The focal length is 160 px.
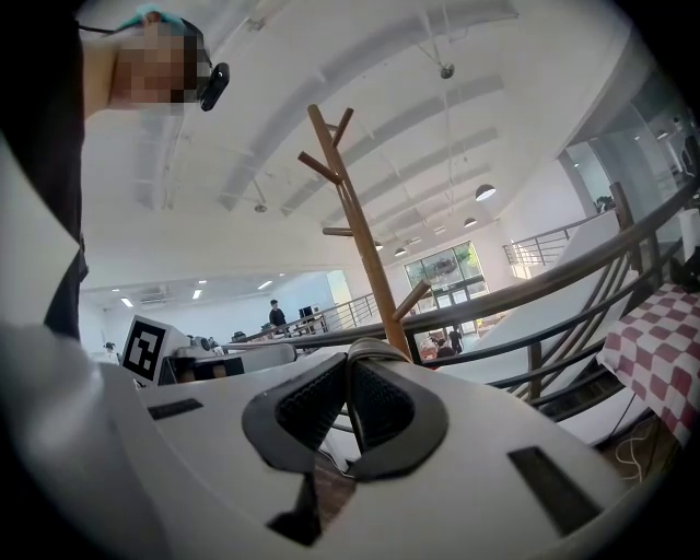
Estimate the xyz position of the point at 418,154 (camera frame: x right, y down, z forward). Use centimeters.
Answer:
(154.5, -278.0, 311.8)

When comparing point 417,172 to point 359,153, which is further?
point 417,172

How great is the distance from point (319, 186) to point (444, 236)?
15.795 ft

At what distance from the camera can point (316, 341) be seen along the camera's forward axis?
3.231 feet

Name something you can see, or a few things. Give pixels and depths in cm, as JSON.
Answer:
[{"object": "pale strap", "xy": [374, 351], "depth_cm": 10.2}]

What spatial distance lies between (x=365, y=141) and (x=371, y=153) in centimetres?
31.8

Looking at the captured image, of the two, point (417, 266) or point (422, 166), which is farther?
point (417, 266)

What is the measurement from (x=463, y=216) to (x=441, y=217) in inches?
31.53

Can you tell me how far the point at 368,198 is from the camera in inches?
169.96

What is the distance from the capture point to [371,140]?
2.67 m

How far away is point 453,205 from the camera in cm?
494.6

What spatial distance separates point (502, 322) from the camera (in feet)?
5.39

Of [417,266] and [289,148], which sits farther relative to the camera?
[417,266]

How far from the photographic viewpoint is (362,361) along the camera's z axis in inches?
3.85

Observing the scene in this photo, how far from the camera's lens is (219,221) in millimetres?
2985

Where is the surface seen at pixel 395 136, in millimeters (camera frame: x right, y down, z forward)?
(869, -2727, 2584)

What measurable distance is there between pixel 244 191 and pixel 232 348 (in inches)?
109.70

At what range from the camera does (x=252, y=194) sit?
2.82 metres
